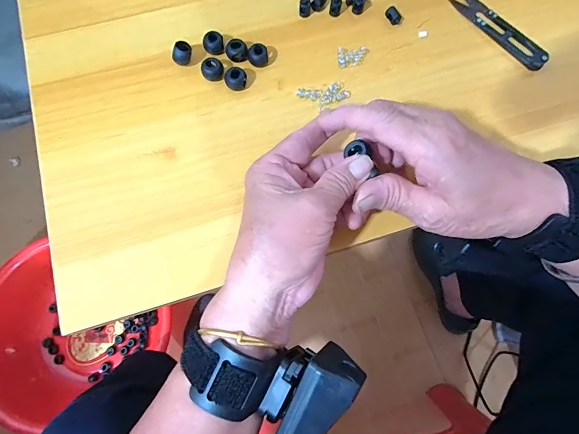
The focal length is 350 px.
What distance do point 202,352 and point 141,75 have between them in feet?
0.736

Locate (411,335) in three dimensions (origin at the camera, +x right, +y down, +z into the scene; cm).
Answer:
(24.5, 23.7, 69.5)

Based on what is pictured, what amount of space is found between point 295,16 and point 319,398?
29.6 cm

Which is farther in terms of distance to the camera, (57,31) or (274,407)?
(57,31)

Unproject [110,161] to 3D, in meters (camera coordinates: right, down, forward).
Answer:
(-0.135, -0.041, 0.260)

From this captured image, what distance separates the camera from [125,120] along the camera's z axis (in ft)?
0.889

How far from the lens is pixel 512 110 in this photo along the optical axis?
11.08 inches

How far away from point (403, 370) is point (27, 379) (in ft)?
2.282

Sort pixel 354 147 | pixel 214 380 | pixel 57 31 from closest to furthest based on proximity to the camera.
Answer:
pixel 214 380
pixel 354 147
pixel 57 31

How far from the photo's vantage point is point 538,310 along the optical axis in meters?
0.367

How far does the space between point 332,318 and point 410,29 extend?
1.798 feet

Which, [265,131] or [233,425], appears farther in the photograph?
[265,131]

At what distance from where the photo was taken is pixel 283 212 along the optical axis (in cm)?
18.2

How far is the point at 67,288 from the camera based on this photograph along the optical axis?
232 mm

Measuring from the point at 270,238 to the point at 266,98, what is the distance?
147 mm

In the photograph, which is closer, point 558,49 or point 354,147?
point 354,147

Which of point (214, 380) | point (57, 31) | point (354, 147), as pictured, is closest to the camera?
point (214, 380)

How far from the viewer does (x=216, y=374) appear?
0.577 ft

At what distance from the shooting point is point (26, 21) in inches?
11.44

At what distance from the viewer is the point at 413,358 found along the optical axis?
26.91 inches

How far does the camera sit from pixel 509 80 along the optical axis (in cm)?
29.0

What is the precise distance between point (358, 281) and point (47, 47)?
62.4 centimetres

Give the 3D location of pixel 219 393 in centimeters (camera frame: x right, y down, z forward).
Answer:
(-3.6, 9.0, 17.5)
